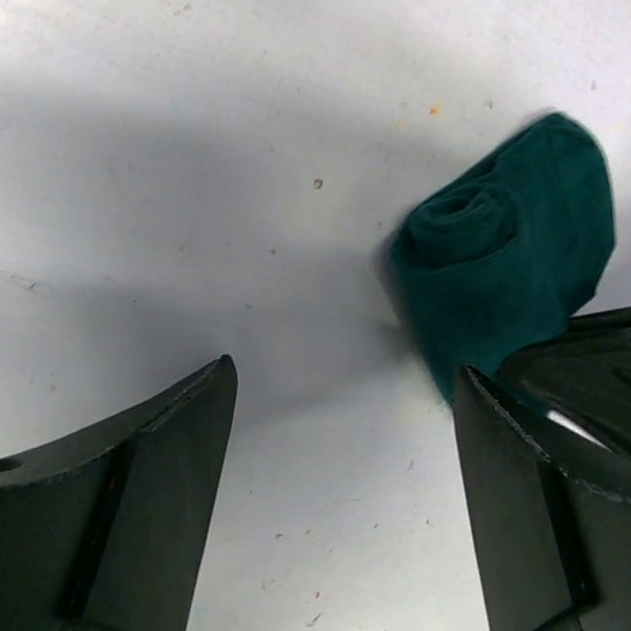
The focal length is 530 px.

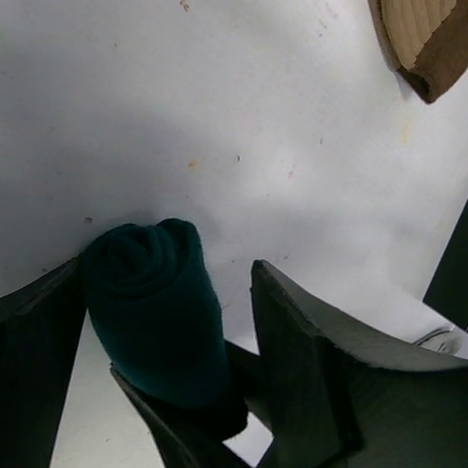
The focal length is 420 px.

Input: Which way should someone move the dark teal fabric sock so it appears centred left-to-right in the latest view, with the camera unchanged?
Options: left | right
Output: right
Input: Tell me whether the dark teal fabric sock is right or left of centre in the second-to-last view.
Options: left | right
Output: right
